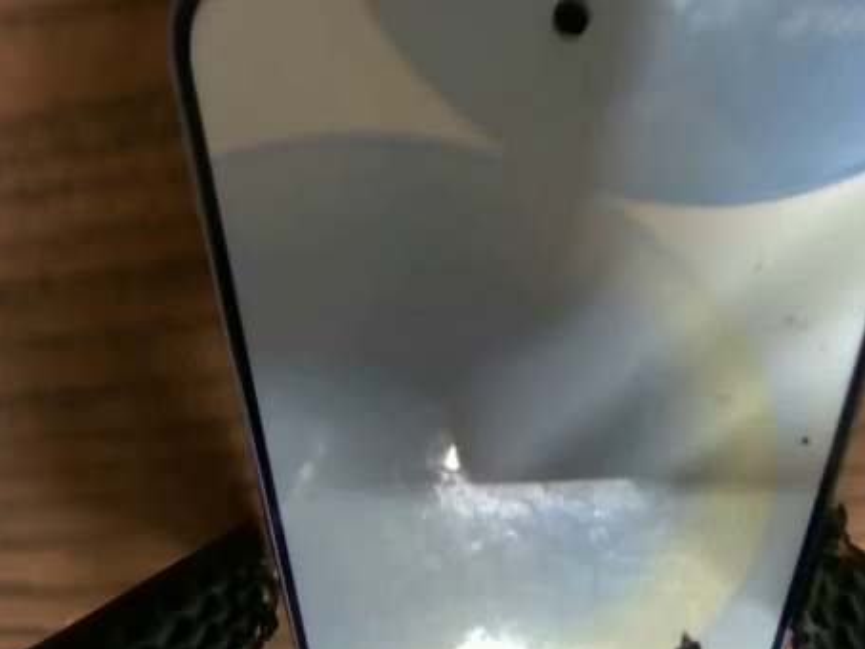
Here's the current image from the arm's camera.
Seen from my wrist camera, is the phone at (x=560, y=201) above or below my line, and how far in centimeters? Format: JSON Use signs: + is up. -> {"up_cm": 5.6}
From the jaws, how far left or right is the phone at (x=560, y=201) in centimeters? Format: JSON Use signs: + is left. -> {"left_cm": -0.7}
